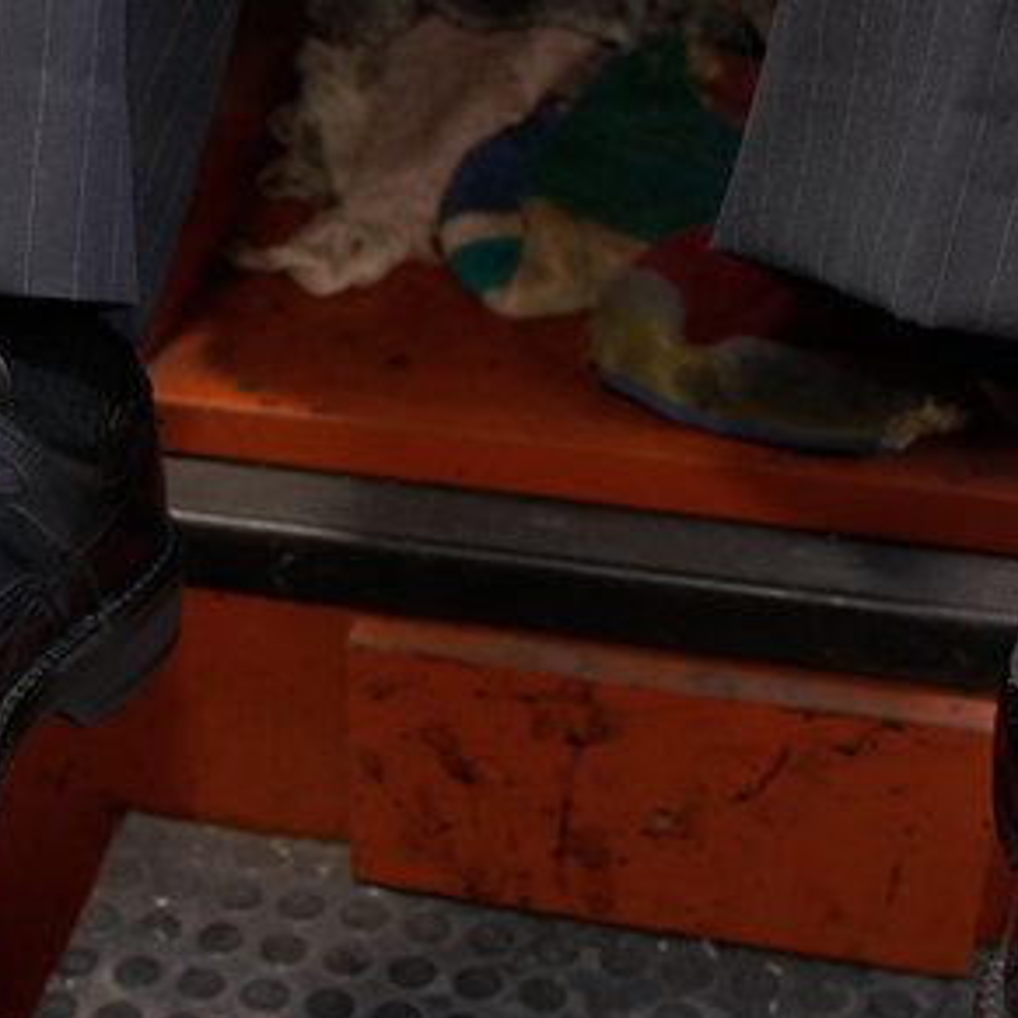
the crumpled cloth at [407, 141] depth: 1.5 m.
